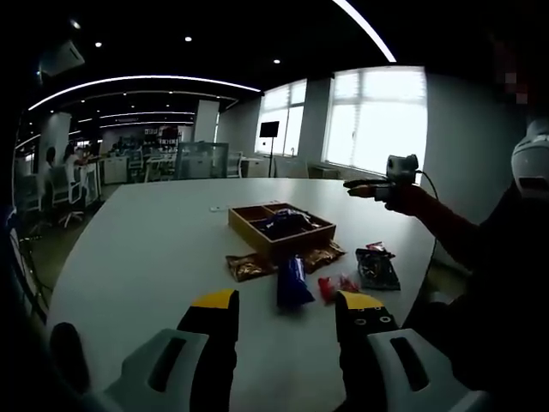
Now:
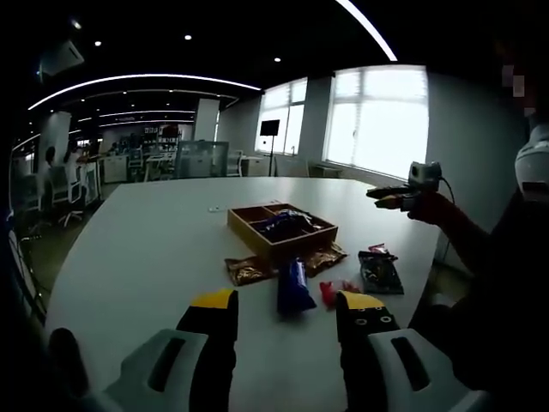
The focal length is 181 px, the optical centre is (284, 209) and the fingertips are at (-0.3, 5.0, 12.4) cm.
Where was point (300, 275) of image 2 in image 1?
[298, 270]
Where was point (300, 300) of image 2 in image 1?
[299, 295]
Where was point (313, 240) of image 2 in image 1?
[312, 238]
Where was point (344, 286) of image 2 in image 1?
[341, 281]
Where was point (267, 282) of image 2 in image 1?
[267, 278]
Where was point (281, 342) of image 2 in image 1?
[281, 337]
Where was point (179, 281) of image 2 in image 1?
[181, 278]
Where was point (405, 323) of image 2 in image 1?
[402, 319]
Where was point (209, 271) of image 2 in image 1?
[210, 269]
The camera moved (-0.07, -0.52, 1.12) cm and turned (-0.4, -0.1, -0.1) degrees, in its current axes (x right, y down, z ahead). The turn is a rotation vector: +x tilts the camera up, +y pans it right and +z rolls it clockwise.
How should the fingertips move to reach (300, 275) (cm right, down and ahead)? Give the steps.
In image 1: (298, 270)
Lens distortion: small
With the camera's turn undone = (298, 270) rotated by (0.4, 0.1, 0.1) degrees = (298, 269)
Parallax in y = 269 - 275 = -6 px, too small to triangulate
Depth by eye ≈ 24.3 cm
Right of the camera ≈ 2.2 cm
Down from the camera ≈ 9.4 cm
From the fingertips = (right, down, depth) - fingertips = (2.2, 9.4, 24.3) - (-0.3, 5.0, 12.4) = (2.5, 4.4, 11.9) cm
Between the fingers? no
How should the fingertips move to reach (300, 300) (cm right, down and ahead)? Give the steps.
In image 1: (299, 295)
Lens distortion: small
With the camera's turn undone = (299, 295) rotated by (0.4, 0.1, 0.1) degrees = (299, 293)
Parallax in y = 293 - 300 = -7 px, too small to triangulate
Depth by eye ≈ 21.0 cm
Right of the camera ≈ 2.1 cm
Down from the camera ≈ 11.8 cm
From the fingertips = (right, down, depth) - fingertips = (2.1, 11.8, 21.0) - (-0.3, 5.0, 12.4) = (2.4, 6.8, 8.6) cm
Between the fingers? no
